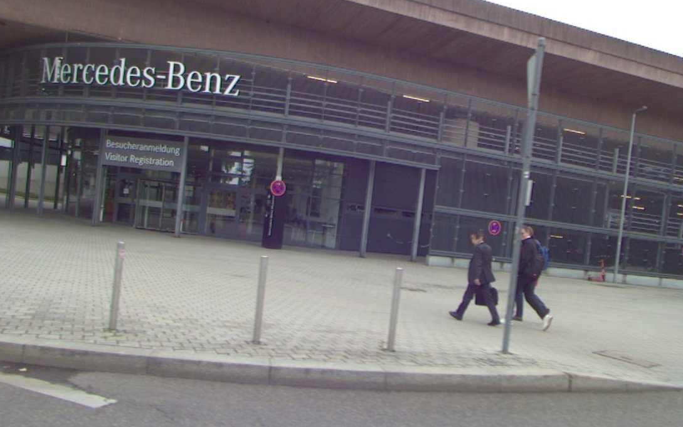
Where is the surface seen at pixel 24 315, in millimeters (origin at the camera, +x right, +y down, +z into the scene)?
(-3507, 1090, 6846)

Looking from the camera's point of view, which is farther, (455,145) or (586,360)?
(455,145)

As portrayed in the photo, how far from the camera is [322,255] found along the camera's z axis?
2539 centimetres

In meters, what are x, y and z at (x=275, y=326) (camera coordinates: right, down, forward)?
(-0.87, 1.42, 8.02)

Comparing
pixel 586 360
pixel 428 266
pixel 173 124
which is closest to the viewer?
pixel 586 360

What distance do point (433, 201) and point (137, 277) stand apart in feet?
67.3

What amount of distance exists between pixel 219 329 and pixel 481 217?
2130cm

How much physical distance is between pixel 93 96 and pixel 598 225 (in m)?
23.8

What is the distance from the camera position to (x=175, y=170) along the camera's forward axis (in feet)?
84.0

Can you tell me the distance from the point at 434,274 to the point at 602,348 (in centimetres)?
1300

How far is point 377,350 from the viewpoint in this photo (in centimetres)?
697

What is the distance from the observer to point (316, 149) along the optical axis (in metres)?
24.4

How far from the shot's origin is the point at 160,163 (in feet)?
84.7

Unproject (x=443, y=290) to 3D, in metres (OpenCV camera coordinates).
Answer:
(2.92, 2.12, 17.64)

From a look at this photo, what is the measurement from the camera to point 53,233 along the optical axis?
21.5 m

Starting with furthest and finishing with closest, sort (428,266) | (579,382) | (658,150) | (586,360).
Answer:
(658,150), (428,266), (586,360), (579,382)

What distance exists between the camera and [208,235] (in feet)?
92.5

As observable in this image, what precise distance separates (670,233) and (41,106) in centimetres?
3053

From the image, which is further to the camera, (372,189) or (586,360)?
(372,189)

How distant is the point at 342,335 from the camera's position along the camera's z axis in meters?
7.96

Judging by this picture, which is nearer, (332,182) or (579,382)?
(579,382)

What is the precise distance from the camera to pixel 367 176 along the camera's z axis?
96.1 ft

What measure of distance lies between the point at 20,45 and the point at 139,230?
1027 centimetres
